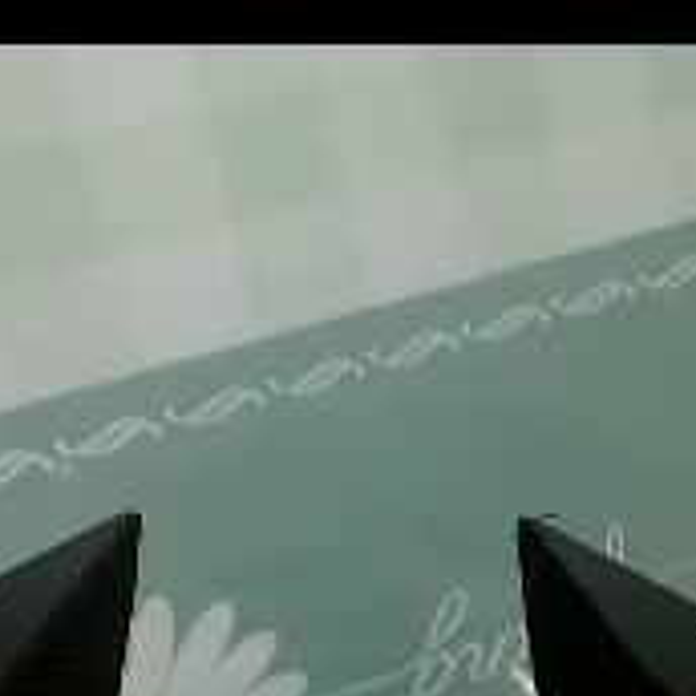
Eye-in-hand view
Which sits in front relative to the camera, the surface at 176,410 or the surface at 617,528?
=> It's the surface at 176,410.
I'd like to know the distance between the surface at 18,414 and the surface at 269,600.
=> Close to 10.1 cm.
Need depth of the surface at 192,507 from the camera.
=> 31.2 cm, roughly.
